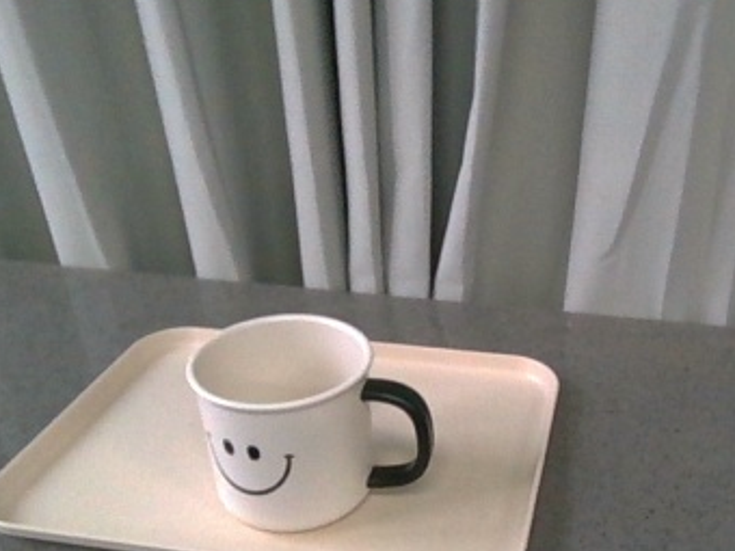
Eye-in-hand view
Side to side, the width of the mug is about 4.2 in.
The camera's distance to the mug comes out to 19.7 in.
